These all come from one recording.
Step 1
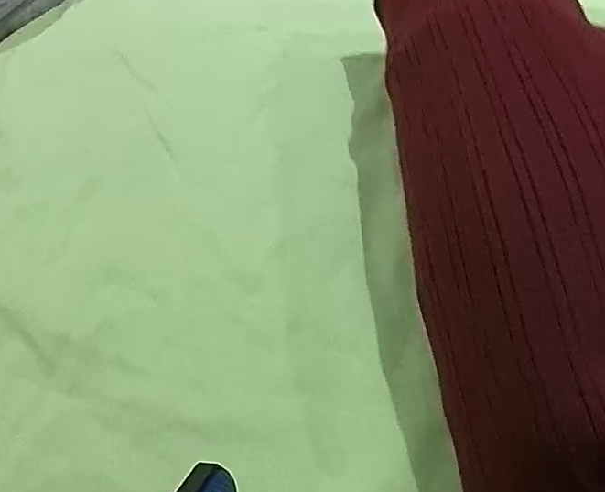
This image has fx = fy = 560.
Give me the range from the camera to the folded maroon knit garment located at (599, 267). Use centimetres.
approx. 13.0cm

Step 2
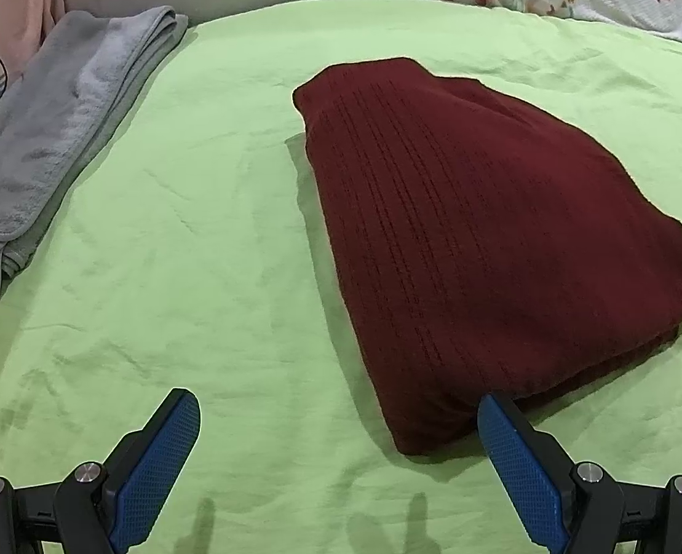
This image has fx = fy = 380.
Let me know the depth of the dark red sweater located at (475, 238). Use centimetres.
approx. 15.9cm

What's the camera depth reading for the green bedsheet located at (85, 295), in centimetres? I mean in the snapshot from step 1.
approx. 20.0cm

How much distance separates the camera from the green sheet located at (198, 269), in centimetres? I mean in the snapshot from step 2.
approx. 24.7cm

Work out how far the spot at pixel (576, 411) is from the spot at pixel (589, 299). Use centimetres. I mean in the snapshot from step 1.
approx. 3.0cm

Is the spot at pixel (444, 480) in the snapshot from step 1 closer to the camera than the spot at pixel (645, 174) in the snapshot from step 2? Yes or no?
yes

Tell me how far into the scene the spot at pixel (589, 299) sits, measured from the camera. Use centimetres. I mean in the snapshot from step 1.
approx. 12.5cm

